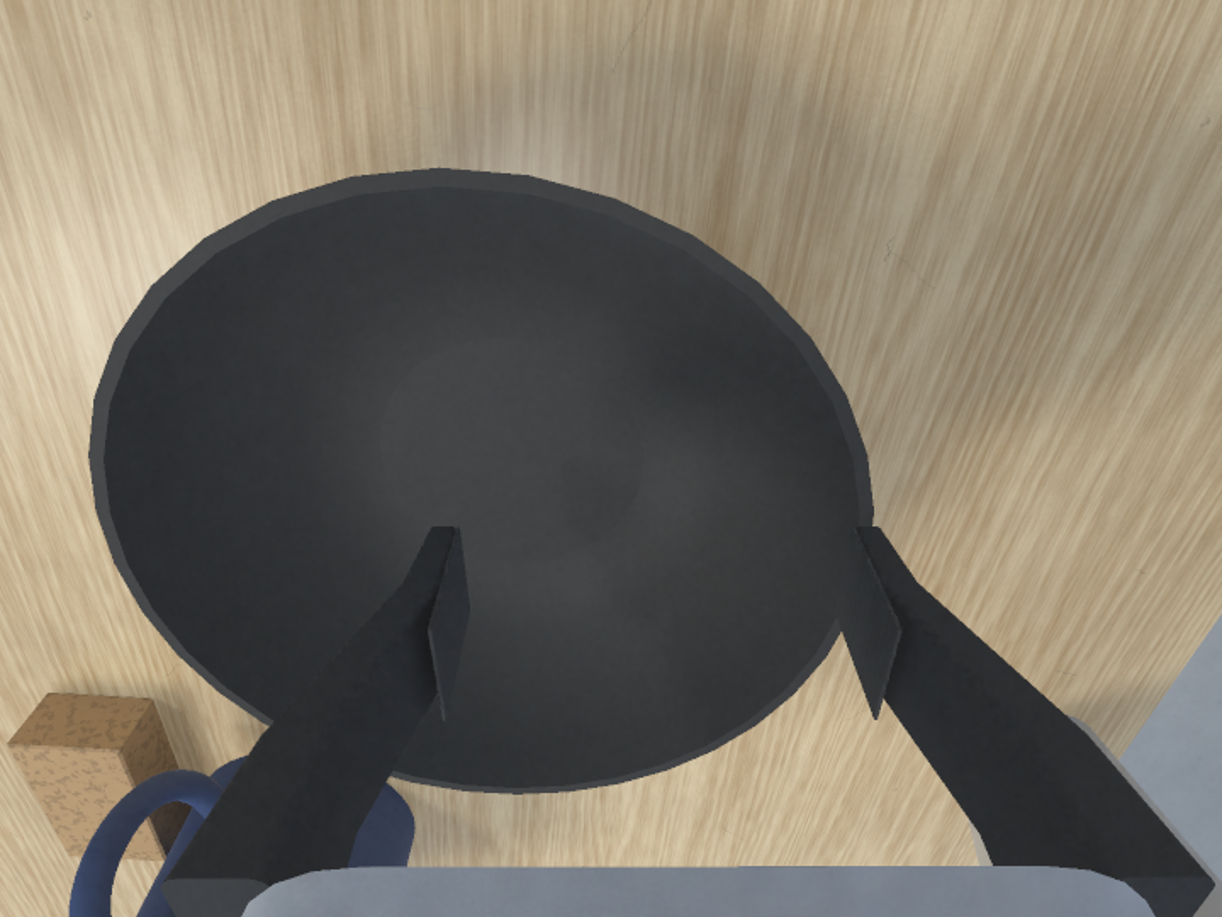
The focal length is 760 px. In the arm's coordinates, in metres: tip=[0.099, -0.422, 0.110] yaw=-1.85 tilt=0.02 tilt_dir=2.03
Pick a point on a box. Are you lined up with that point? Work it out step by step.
Box: at (97, 768)
Spot straight below the gripper: (647, 449)
Gap right in the picture: about -0.182 m
Gap up in the picture: about -0.117 m
Picture right, in the arm's axes = (cos(yaw), sin(yaw)) = (cos(-1.85), sin(-1.85)) = (-0.276, -0.961)
Picture up, in the arm's axes = (-sin(yaw), cos(yaw)) = (0.961, -0.276)
Move = gap right * picture right + gap up * picture up = -0.182 * (-0.276, -0.961) + (-0.117) * (0.961, -0.276) = (-0.062, 0.207) m
New position = tip + move = (0.099, -0.422) + (-0.062, 0.207) = (0.037, -0.215) m
Distance to move = sqrt((-0.062)^2 + 0.207^2) = 0.216 m
Lined up (within 0.02 m)? 0.216 >= 0.02, so no
